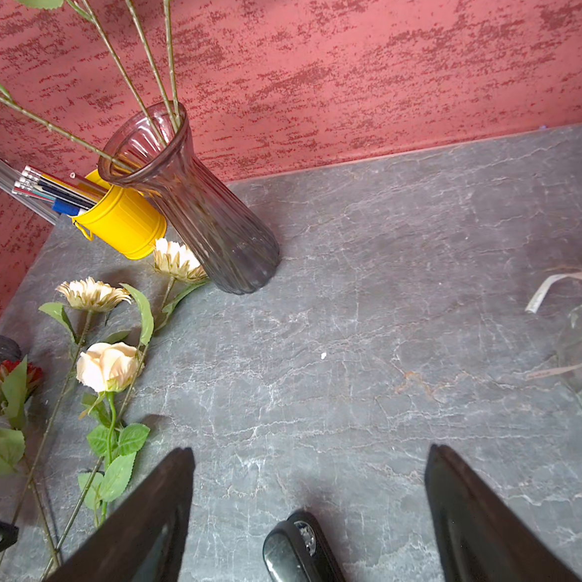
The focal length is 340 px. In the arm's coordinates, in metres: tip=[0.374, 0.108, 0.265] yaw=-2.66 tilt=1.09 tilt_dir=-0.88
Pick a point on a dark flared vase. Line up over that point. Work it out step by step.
Dark flared vase: pixel (233, 243)
Going straight down, the gripper lands at: (408, 502)
Error right in the image ≈ -0.150 m
Error up in the image ≈ 0.234 m
Image right, in the arm's axes = (cos(yaw), sin(yaw)) = (cos(-2.66), sin(-2.66)) = (-0.886, -0.463)
Image up, in the arm's axes = (-sin(yaw), cos(yaw)) = (0.463, -0.886)
Move = error right · image right + error up · image up = -0.150 · (-0.886, -0.463) + 0.234 · (0.463, -0.886) = (0.241, -0.138) m
New position = tip + move = (0.374, 0.108) + (0.241, -0.138) = (0.615, -0.030) m
Length of the move = √(0.241² + (-0.138)²) = 0.278 m
Lined up before moving (within 0.02 m)? 0.278 ≥ 0.02, so no
